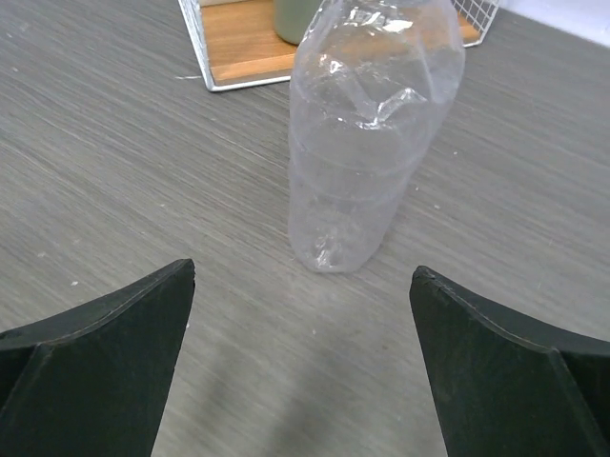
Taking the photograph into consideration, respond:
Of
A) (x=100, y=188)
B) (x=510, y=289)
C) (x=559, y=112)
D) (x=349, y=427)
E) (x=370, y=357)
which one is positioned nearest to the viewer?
(x=349, y=427)

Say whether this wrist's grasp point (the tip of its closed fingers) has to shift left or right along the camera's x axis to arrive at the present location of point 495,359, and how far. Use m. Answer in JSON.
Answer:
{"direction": "right", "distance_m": 0.044}

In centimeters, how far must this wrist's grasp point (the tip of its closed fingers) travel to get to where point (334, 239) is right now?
8.0

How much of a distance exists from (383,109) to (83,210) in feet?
0.78

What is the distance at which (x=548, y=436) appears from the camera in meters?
0.07

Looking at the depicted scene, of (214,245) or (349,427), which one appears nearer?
(349,427)

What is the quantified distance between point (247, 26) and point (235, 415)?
0.36 metres

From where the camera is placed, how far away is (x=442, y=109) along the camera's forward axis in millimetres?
144

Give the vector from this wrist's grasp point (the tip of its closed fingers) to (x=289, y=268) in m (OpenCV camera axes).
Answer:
(-0.009, 0.010, 0.110)

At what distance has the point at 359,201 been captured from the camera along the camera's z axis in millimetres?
181

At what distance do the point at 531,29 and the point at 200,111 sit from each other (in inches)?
15.75

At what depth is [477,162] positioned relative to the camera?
32.2 centimetres

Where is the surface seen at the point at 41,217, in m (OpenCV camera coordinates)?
(-0.191, -0.008, 0.265)

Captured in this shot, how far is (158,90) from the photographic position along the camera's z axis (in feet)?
1.12

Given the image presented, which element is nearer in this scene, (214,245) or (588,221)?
(214,245)

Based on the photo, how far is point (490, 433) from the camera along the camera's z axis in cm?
8.4

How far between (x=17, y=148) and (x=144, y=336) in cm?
28.1

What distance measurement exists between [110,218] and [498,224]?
0.963 feet

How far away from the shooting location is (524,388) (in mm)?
71

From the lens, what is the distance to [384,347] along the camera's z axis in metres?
0.23

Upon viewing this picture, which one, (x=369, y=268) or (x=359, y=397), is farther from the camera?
(x=369, y=268)

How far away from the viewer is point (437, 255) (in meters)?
0.27

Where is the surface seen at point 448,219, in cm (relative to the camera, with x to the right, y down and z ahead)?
(11.0, -0.7, 28.9)

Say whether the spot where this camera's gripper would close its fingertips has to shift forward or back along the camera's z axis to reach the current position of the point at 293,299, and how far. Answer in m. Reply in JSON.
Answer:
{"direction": "forward", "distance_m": 0.098}

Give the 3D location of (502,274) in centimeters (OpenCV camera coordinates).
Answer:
(14.2, 3.4, 26.7)

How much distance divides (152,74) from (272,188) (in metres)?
0.18

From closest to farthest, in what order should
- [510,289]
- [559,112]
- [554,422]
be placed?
[554,422], [510,289], [559,112]
